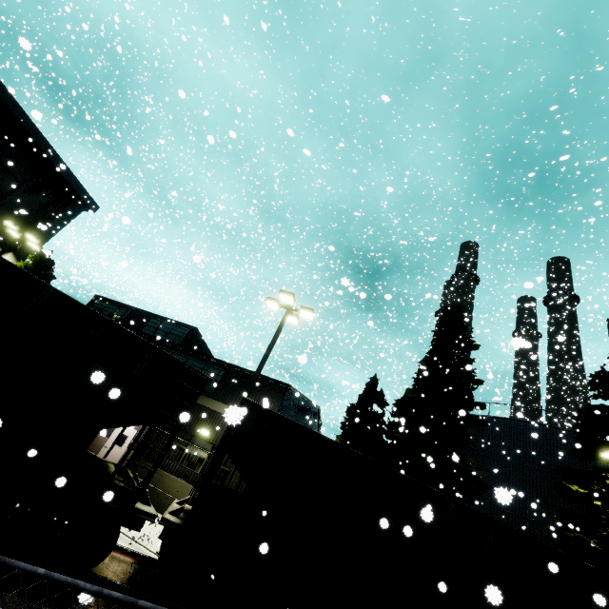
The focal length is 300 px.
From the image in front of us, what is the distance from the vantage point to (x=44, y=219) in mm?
22781

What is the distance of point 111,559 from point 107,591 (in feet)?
27.0

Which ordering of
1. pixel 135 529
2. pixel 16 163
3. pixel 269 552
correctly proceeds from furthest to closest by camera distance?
1. pixel 16 163
2. pixel 269 552
3. pixel 135 529

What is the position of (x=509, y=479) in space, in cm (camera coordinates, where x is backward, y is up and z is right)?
(-2048, -1175, 1379)

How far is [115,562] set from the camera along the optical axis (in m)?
7.35

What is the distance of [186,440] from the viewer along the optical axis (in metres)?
16.1

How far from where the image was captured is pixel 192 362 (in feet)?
61.6

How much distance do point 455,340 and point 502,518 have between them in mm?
11568

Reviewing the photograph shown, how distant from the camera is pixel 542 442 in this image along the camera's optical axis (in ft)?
68.4

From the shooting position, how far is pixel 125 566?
7387mm

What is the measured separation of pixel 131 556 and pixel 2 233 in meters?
23.6

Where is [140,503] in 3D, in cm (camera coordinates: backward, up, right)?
(-655, -429, -353)

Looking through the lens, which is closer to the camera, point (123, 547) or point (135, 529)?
point (135, 529)

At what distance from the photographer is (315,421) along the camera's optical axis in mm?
26203

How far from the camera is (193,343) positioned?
23.8 m

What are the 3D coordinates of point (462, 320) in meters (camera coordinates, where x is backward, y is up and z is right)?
(-23.23, -1.20, 12.09)

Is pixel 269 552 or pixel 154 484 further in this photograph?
pixel 154 484

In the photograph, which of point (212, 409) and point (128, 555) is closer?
point (128, 555)

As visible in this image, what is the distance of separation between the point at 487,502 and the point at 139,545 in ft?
70.2

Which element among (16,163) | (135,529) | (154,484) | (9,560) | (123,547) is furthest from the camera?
(16,163)

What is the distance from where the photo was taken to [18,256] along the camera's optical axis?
21469 millimetres

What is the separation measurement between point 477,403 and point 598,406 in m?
6.24

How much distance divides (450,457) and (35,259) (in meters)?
31.3
